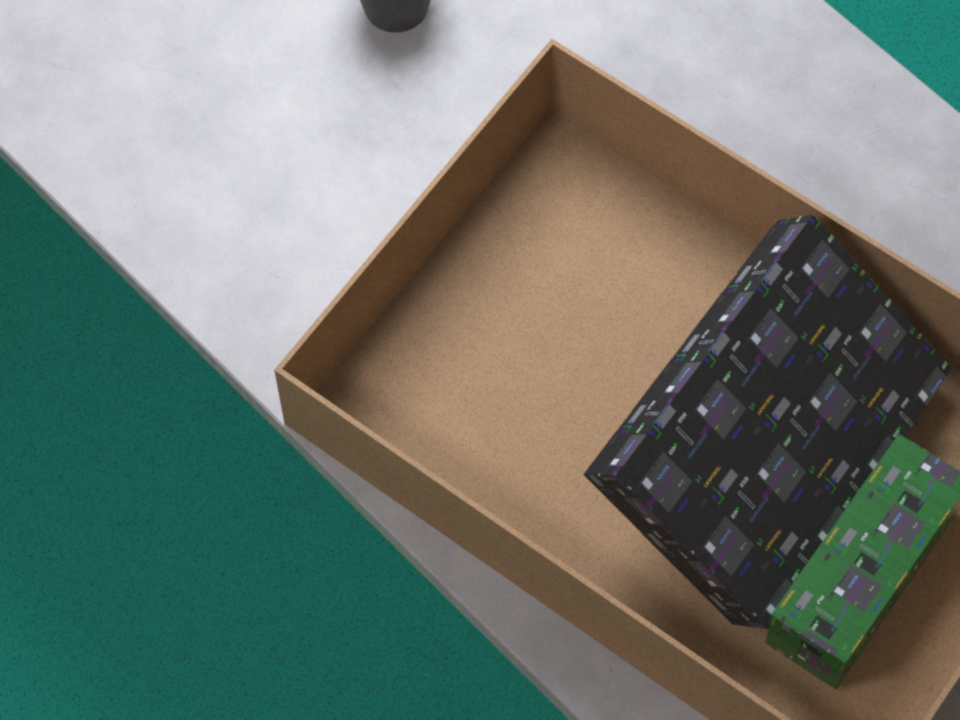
Kindly provide the distance between the surface at (342,545) and the box seen at (866,562). Measure in m. Roughly is fine. Digits only.
0.9
Is the box seen at (866,562) more than 3 metres from where the picture was taken? Return a boolean.
False
For my depth test, please say which of the surface at (485,305) and the surface at (342,545) is the farther object.
surface at (342,545)
Which one is less deep in the scene, the surface at (950,50) or the surface at (806,711)?
surface at (806,711)
What's the camera's distance to the surface at (773,626)? Measure in m. Roughly is fine. Digits only.
1.9
Find the depth of the surface at (325,304). Measure in m. Roughly is fine. Digits only.
2.1
Quick sanity check: the surface at (634,253) more than 4 metres out from the camera? Return a boolean.
False
If I drew a straight line from the surface at (325,304) to the surface at (773,626), how long would it be? Measure in m. Roughly is fine. Digits only.
0.5
